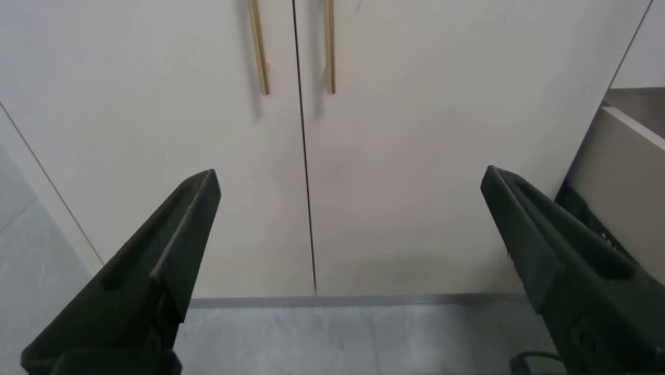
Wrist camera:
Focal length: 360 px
What depth would a depth sensor at the camera report for the surface at (250, 365)? Give it in metres. 0.743
What's the z-distance of the surface at (207, 295) from the camera? Give it in metres. 0.730
Next: the surface at (419, 336) or the surface at (426, 124), which is closer to the camera? surface at (426, 124)
